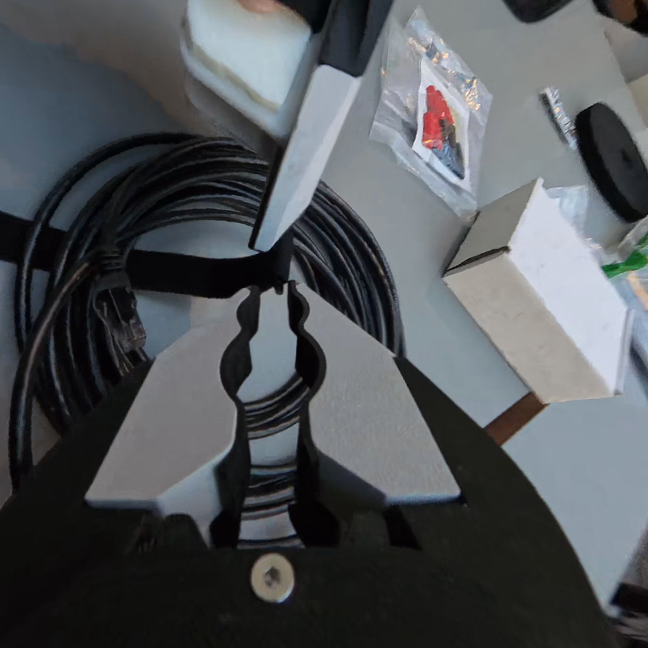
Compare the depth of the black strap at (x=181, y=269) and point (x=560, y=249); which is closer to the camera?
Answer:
black strap at (x=181, y=269)
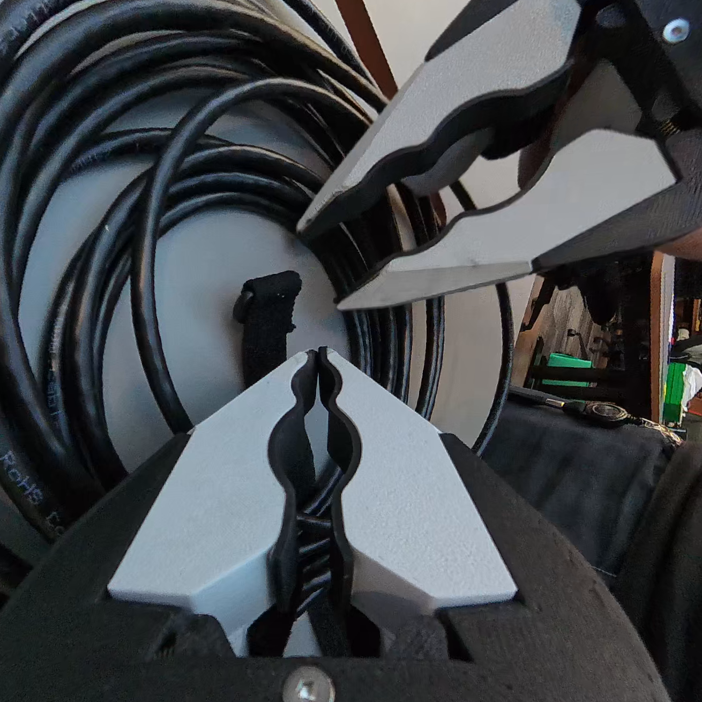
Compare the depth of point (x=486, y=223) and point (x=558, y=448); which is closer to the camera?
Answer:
point (x=486, y=223)
